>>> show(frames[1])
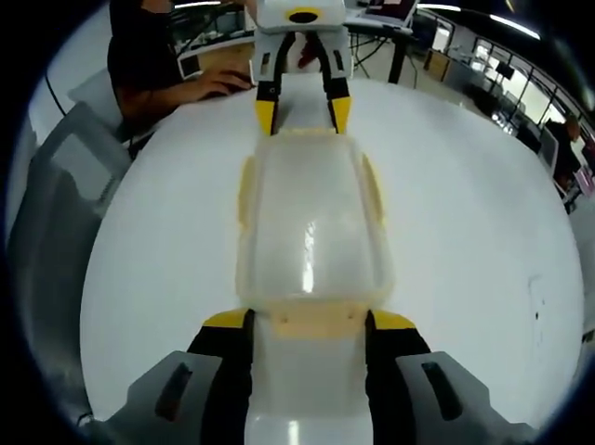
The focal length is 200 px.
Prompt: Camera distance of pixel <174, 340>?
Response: About 107 millimetres

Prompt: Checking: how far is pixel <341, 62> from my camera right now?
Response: About 144 millimetres

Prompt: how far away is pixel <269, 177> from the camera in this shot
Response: About 175 millimetres

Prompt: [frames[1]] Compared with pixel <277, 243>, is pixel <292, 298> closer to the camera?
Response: Yes

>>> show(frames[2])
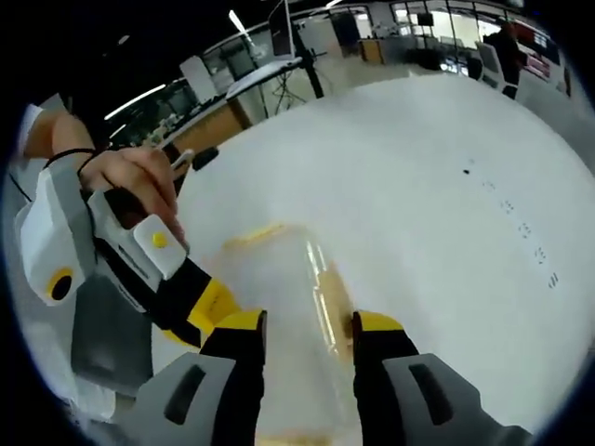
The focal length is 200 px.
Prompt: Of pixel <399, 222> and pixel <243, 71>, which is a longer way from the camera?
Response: Pixel <243, 71>

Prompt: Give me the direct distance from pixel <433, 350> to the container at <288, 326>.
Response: About 147 millimetres

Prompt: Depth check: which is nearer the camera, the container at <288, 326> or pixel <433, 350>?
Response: Pixel <433, 350>

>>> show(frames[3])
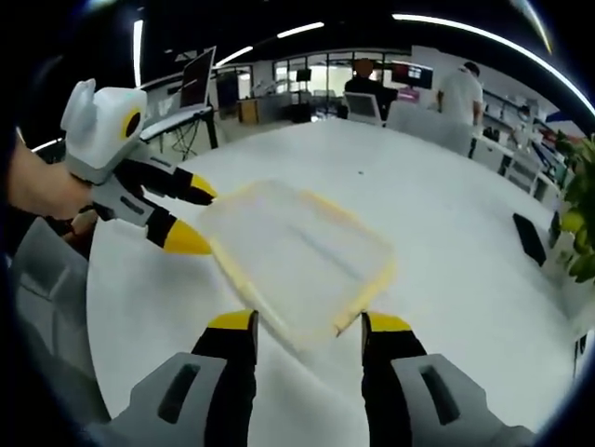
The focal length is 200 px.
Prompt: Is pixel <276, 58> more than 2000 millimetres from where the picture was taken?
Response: Yes

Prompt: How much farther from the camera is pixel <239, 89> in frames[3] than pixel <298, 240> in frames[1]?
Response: 4191 millimetres

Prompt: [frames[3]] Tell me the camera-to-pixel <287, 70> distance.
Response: About 4333 millimetres

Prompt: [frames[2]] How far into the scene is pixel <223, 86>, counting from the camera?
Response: About 3871 millimetres

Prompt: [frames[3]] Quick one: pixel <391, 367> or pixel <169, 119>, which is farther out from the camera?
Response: Pixel <169, 119>

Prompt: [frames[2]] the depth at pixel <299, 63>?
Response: About 464 millimetres

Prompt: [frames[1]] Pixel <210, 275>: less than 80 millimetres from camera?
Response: No

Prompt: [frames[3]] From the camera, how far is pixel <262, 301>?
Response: About 183 millimetres

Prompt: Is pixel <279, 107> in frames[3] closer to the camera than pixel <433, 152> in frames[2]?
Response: No

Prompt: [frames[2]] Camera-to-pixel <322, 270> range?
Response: About 209 millimetres

